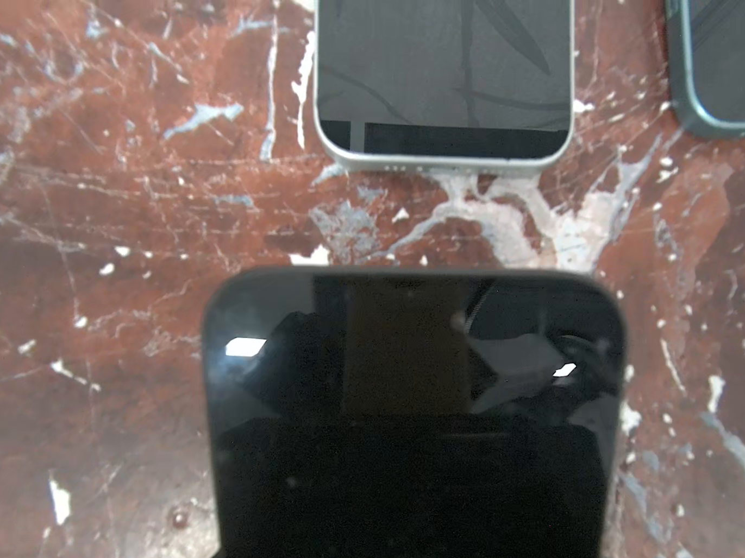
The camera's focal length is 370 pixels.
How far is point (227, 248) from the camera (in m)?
0.101
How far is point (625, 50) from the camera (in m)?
0.112
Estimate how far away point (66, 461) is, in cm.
9.6
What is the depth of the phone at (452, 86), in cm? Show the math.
True span ≈ 7.1 cm
Opposite edges: (314, 86), (573, 86)
Span in pixels = 573 − 314 = 259 px
Depth = focal length × true span / span in pixels = 370 × 7.1 / 259 = 10.1 cm
